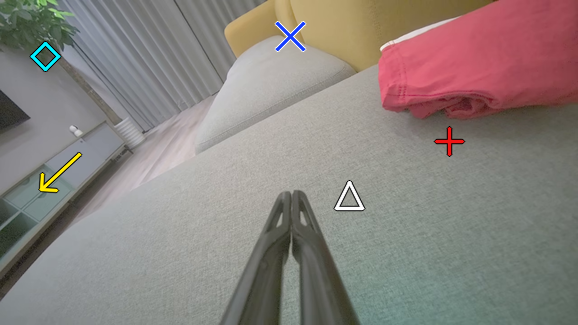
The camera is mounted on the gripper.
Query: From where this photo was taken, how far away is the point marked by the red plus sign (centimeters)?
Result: 19.4 cm.
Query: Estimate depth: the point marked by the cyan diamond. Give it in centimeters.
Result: 245.0 cm.
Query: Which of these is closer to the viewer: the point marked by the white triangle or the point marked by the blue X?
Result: The point marked by the white triangle.
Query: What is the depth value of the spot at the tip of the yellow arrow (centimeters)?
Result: 174.5 cm.
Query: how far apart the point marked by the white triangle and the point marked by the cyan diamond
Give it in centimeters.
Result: 400.1 cm.
